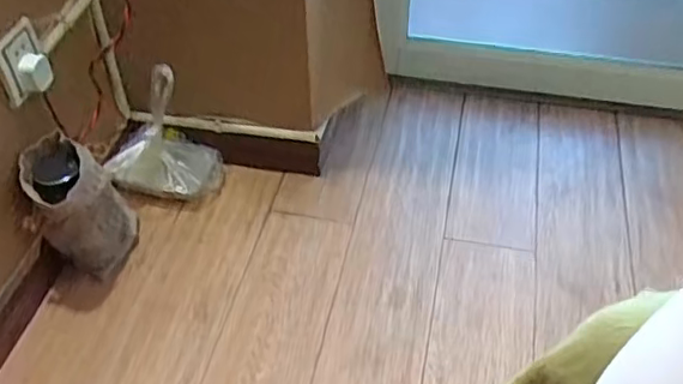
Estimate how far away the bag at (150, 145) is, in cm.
108.2
